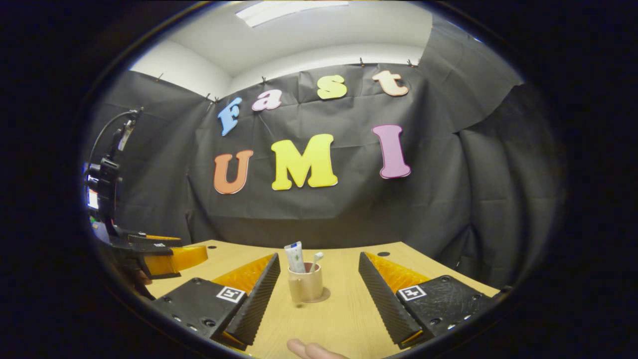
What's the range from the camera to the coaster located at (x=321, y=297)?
30.6cm.
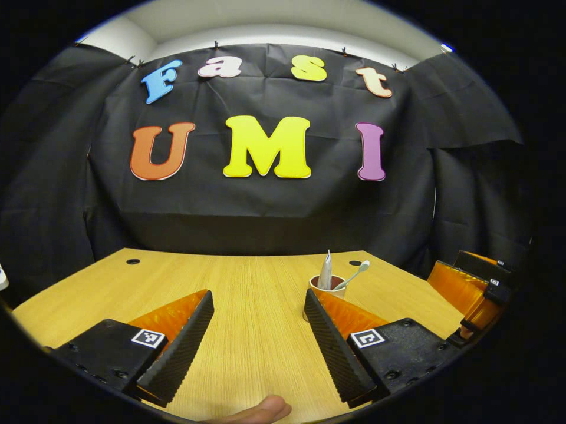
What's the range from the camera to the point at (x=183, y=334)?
6.7cm.
